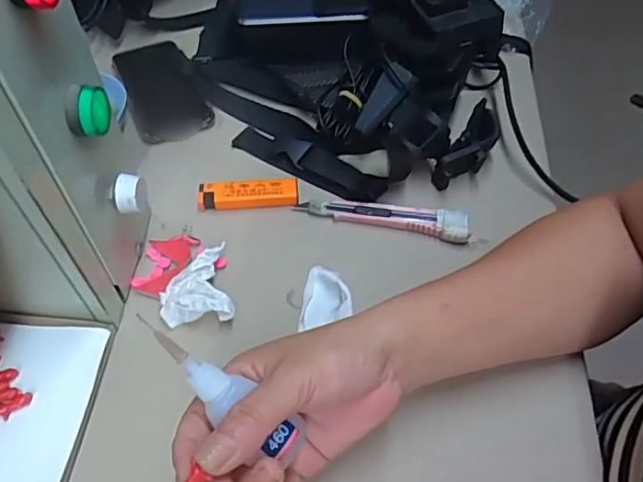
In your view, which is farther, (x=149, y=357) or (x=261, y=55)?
(x=261, y=55)

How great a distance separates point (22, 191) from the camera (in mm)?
265

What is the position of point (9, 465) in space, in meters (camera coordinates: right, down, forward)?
(-0.180, 0.130, 0.314)

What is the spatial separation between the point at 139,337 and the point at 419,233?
0.732ft

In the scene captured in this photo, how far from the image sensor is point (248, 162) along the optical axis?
0.48 m

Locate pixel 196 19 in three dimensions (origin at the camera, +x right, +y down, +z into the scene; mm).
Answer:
(-139, -246, 606)

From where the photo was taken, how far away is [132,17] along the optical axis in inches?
23.69

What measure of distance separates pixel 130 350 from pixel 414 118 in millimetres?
285

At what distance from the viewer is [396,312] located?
1.024ft

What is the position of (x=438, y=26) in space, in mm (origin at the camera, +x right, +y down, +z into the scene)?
(109, -201, 516)

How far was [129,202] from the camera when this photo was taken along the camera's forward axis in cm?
35.3

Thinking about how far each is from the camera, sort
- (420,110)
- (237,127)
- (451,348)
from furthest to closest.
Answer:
(237,127)
(420,110)
(451,348)

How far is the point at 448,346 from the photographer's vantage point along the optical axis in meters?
0.32

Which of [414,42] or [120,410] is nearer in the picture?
[120,410]

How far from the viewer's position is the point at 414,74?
0.47 metres

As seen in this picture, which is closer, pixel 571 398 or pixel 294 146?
pixel 571 398

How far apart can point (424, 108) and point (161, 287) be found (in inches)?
10.07

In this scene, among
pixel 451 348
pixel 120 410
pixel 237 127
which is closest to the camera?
pixel 451 348

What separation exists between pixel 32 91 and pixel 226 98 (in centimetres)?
27.3

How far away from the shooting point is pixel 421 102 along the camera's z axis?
470 millimetres

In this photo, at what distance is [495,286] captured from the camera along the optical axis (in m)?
0.34

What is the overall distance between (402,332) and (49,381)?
222 millimetres

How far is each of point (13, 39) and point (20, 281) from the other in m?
0.16
